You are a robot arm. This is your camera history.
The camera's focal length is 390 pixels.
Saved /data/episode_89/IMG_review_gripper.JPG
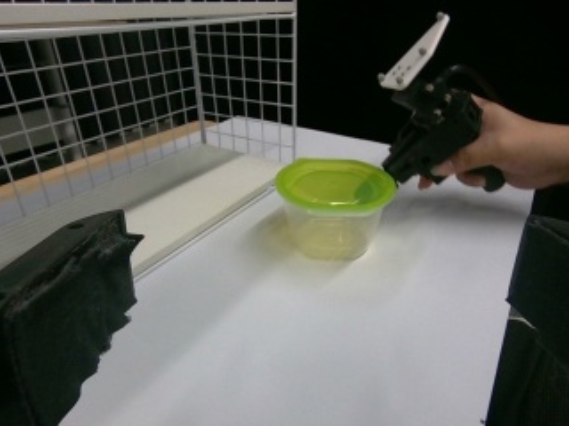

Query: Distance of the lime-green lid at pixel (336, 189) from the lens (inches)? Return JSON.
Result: {"value_in": 15.0}
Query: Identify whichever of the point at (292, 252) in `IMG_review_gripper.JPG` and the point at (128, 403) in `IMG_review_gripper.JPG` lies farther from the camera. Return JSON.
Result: {"value": "point at (292, 252) in `IMG_review_gripper.JPG`"}
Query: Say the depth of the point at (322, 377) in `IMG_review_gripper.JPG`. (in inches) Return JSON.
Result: {"value_in": 9.4}
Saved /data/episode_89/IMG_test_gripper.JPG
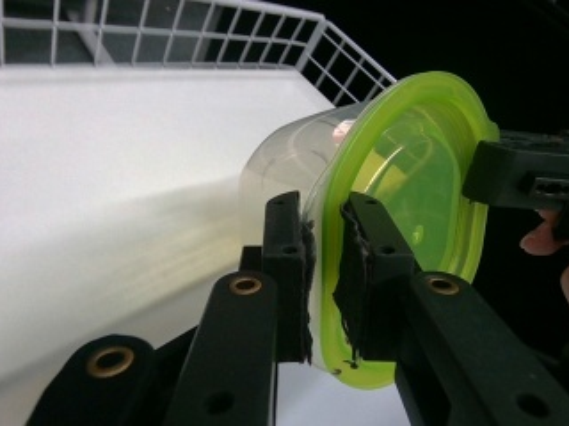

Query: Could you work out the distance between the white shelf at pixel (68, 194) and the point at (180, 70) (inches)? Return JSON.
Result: {"value_in": 5.7}
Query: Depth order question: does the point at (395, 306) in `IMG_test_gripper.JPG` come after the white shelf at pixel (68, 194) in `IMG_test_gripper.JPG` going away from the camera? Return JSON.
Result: {"value": false}
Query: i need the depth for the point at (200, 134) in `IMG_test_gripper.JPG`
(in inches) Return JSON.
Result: {"value_in": 9.6}
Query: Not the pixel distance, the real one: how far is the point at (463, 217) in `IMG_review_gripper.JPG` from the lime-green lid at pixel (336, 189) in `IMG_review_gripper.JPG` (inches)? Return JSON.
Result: {"value_in": 5.7}
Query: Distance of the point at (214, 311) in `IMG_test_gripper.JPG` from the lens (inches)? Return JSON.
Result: {"value_in": 2.5}
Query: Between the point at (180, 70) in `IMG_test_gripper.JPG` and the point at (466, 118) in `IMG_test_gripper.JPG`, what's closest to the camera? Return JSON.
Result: {"value": "point at (466, 118) in `IMG_test_gripper.JPG`"}
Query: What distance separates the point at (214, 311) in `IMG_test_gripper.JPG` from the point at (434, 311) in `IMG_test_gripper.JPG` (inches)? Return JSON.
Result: {"value_in": 1.4}
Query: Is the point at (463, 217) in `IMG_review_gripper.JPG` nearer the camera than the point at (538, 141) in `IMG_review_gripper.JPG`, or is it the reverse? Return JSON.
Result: {"value": "point at (538, 141) in `IMG_review_gripper.JPG`"}
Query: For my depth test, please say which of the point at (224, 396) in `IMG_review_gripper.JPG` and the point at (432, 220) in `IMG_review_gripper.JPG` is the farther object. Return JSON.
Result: {"value": "point at (432, 220) in `IMG_review_gripper.JPG`"}
